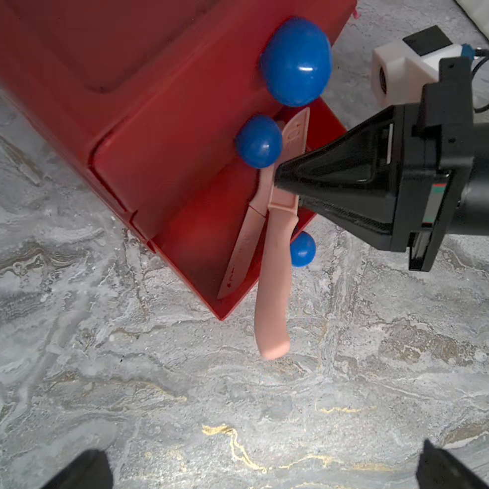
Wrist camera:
Is the red drawer chest located at (116,78) more than 4 in from the gripper's fingertips in a straight line?
Yes
How should the gripper move laterally to line up with the open bottom drawer located at (193,244): to the right or to the left?
Left
Does sliding the red drawer chest located at (116,78) across to the open bottom drawer located at (193,244) bring it closer to the camera or take it farther from the camera?
Farther
Picture-wise, is the open bottom drawer located at (193,244) up or down from the red drawer chest located at (116,78)?
Down
